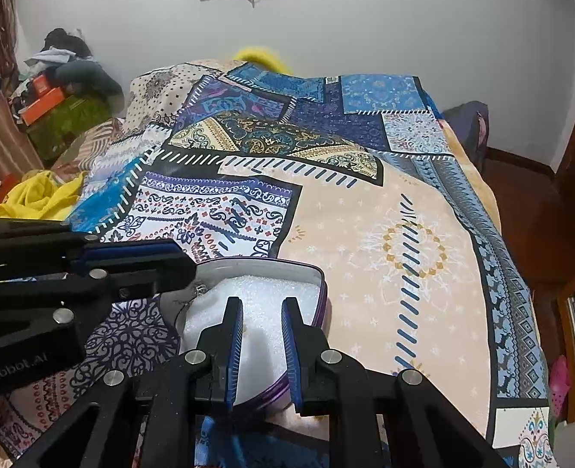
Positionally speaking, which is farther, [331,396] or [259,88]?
[259,88]

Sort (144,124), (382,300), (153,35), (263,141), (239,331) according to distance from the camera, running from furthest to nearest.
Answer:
1. (153,35)
2. (144,124)
3. (263,141)
4. (382,300)
5. (239,331)

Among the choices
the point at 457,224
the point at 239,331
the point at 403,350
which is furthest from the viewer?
the point at 457,224

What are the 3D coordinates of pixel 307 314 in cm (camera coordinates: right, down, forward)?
(1.1, 4.2, 13.4)

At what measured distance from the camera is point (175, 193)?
9.78 inches

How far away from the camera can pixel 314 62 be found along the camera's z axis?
1.115 m

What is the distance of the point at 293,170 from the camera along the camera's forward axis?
243 mm

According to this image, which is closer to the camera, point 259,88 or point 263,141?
point 263,141

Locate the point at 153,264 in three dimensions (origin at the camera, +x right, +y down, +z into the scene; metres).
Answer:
(-0.057, 0.013, 0.104)

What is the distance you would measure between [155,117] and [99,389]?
0.507m

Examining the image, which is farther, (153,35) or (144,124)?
(153,35)

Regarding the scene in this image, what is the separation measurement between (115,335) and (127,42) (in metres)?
1.672

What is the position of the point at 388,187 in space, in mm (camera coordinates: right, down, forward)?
(100, -46, 245)

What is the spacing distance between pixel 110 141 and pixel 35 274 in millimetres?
971

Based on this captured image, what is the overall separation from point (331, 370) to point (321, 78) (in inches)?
30.65

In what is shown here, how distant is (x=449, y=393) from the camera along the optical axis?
11.1 cm

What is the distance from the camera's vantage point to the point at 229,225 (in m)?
0.221

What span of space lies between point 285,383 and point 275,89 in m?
0.670

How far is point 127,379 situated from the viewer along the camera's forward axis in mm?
59

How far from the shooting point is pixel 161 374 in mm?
64

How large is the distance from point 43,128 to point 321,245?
1.724 meters

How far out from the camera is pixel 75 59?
0.929 meters

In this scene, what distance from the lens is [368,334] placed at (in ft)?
0.488
